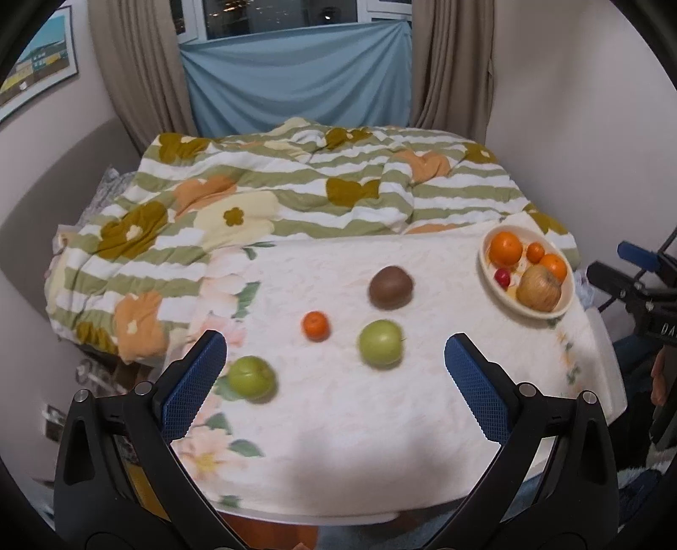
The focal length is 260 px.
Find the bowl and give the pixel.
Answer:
[567,296]

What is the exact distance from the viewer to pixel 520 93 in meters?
0.792

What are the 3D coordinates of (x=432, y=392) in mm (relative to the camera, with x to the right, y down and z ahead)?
(114, 159, 266)

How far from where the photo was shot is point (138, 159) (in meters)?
1.177

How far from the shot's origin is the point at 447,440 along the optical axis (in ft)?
0.732

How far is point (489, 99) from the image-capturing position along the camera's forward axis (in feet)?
3.378

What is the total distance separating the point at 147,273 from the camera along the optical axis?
0.655m

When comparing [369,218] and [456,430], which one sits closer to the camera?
[456,430]

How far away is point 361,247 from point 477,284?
0.651ft

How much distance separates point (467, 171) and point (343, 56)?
928 mm

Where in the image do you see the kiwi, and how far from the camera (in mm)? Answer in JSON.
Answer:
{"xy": [390, 287], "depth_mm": 332}

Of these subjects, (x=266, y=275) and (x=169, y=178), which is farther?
(x=169, y=178)

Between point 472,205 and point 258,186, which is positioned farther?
point 258,186

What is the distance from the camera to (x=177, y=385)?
2.61 inches

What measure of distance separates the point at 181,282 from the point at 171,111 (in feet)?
3.577

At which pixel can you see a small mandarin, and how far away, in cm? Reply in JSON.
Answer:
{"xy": [315, 326], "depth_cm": 30.9}

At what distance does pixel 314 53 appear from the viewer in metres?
1.089

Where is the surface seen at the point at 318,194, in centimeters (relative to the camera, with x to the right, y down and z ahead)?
(-5.6, -19.9, 78.8)

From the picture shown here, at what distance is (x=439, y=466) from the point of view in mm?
203

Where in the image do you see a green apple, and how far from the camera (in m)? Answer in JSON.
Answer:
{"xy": [380, 342], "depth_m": 0.271}

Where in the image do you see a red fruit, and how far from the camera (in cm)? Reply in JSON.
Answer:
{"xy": [502, 276], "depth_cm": 33.0}

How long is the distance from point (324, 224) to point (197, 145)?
2.160 ft

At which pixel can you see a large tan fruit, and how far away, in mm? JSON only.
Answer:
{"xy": [538, 288], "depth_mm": 277}
